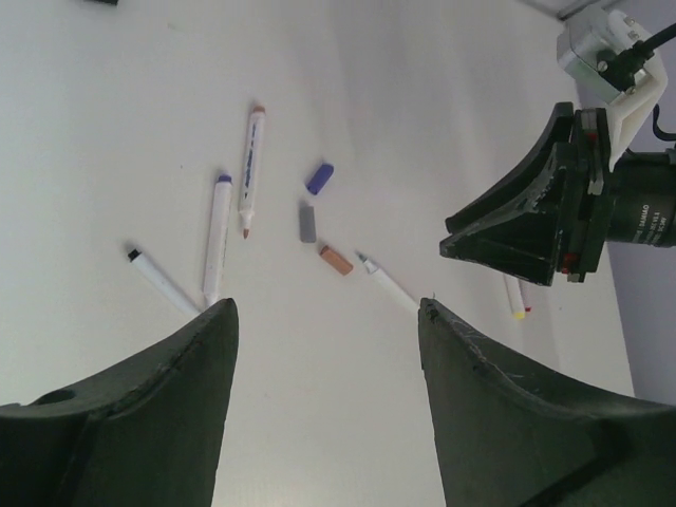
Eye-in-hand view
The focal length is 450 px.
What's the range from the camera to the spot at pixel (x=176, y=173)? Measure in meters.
0.334 m
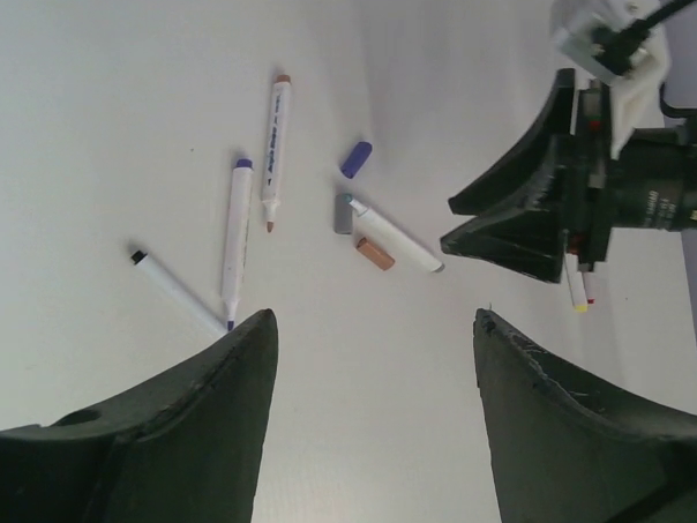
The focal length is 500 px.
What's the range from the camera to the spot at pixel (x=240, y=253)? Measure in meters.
0.323 m
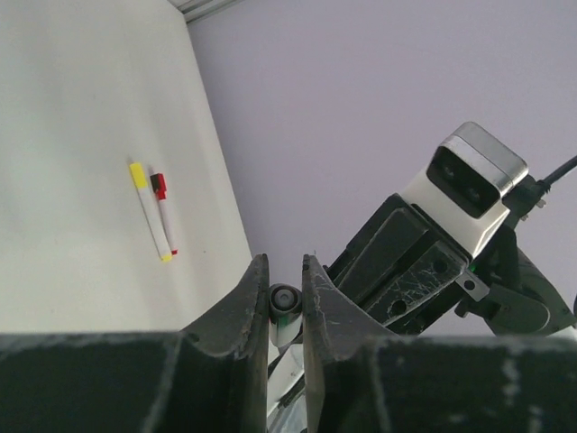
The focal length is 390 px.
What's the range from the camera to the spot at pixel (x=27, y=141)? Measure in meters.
0.336 m
